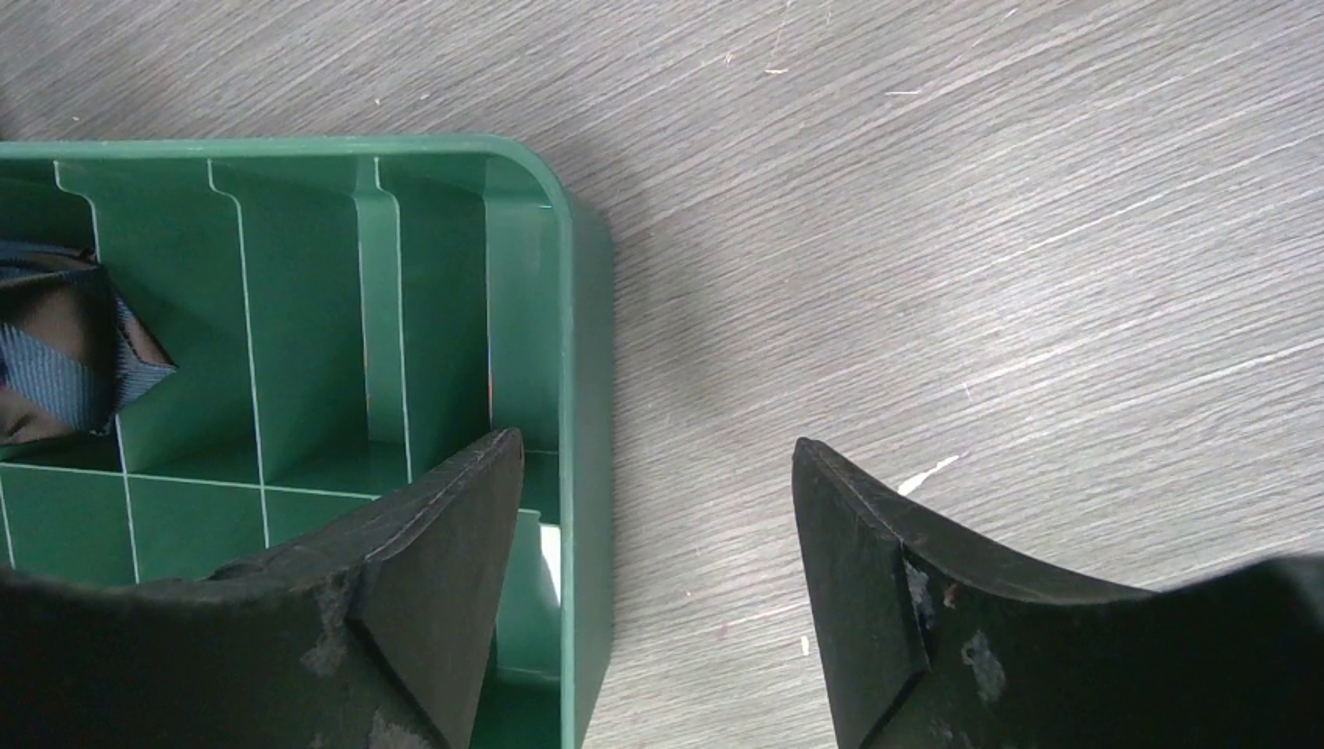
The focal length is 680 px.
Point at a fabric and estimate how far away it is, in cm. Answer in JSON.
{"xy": [85, 359], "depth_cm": 23.2}
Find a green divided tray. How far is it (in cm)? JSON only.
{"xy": [352, 273], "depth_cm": 29.1}
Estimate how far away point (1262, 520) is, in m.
0.249
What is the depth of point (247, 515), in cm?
27.3
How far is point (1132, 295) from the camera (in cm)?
24.6
